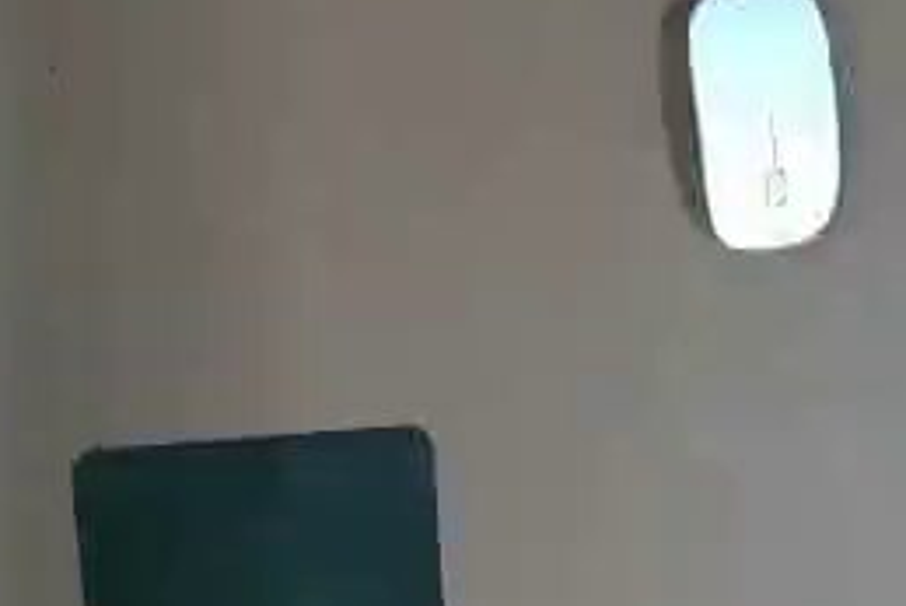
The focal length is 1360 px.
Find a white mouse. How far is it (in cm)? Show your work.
Location: (760, 57)
Edge pixels: (697, 120), (836, 107)
Size in pixels = sqrt((836 - 697)^2 + (120 - 107)^2) = 140 px
Real size: about 5.9 cm
Depth = focal length * real size / size in pixels = 1360 * 5.9 / 140 = 57.3 cm
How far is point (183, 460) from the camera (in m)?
0.609
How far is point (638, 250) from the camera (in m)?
0.594
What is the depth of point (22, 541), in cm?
61.5
